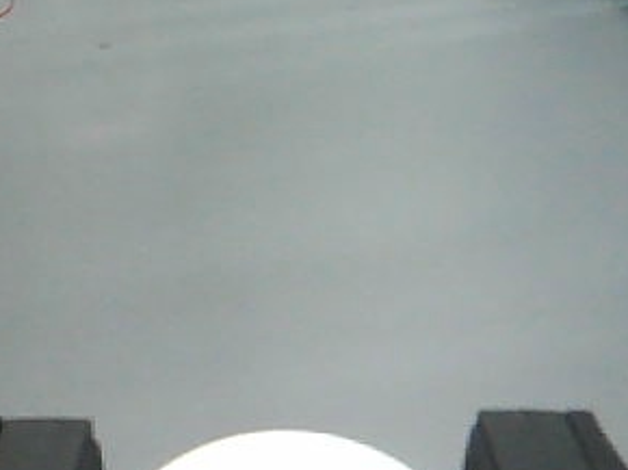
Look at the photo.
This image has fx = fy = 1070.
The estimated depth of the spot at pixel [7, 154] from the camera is 204 cm.
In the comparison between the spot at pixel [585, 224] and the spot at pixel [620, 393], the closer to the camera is the spot at pixel [620, 393].
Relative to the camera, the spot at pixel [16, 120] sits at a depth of 214 cm.
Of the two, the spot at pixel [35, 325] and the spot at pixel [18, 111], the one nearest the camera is the spot at pixel [35, 325].
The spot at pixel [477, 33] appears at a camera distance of 240 cm.
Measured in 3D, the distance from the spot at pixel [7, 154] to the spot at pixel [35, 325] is 49 cm.
